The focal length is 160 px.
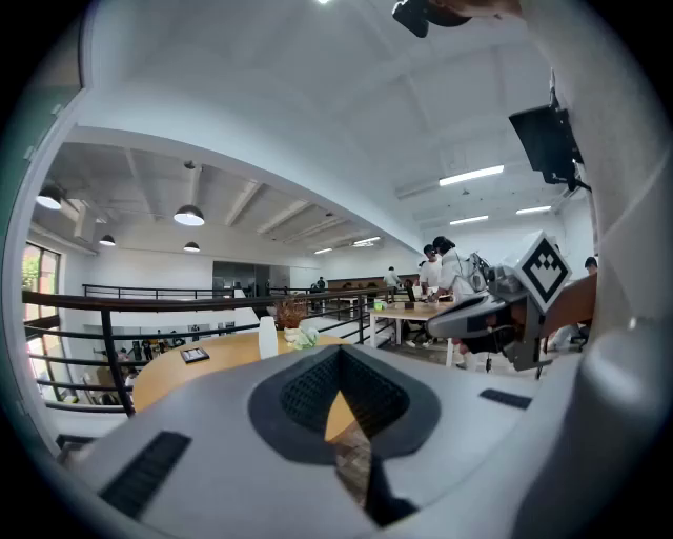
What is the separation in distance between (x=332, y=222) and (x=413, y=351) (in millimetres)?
4691

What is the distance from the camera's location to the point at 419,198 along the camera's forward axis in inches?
160.10

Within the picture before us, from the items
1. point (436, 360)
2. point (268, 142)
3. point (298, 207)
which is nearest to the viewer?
point (268, 142)

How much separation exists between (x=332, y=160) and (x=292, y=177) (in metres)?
0.943

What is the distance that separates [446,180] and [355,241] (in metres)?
4.311

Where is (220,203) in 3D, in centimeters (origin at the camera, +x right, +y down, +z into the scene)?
(-351.3, -199.8, 397.3)

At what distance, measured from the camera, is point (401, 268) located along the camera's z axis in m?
5.976

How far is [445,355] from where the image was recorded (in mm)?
1828

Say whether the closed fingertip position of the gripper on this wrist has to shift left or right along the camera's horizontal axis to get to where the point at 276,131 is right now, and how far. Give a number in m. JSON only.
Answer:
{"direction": "left", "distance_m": 0.674}

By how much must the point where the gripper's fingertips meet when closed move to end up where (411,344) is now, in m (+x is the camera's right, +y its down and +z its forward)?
(1.252, 1.208, 2.263)

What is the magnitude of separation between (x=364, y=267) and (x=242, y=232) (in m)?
5.308

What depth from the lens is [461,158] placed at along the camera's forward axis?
7.879 ft

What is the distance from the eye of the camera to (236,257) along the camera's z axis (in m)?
5.759

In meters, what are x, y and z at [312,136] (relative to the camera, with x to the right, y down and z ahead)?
(-0.326, -1.840, 1.798)

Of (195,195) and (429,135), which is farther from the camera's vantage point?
(195,195)

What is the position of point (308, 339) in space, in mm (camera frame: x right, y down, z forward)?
(-123, 309, 662)

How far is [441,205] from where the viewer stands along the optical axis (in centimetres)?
435.5

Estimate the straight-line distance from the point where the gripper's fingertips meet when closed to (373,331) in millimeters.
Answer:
1929

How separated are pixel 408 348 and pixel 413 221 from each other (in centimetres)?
438.7

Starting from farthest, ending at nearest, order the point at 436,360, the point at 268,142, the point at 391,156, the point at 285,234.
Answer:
the point at 285,234 → the point at 391,156 → the point at 436,360 → the point at 268,142

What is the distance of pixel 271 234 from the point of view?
6561 mm

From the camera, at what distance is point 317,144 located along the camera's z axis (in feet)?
6.036

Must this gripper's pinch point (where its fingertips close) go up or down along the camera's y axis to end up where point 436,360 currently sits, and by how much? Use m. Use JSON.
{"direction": "down", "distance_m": 1.152}

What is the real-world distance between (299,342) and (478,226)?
264.30 inches

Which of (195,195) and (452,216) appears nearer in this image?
(195,195)

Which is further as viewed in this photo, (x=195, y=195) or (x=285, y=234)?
(x=285, y=234)

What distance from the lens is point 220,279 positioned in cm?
544.2
